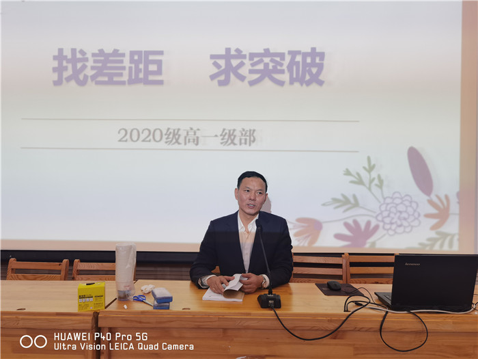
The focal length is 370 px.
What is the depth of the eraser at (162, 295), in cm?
165.9
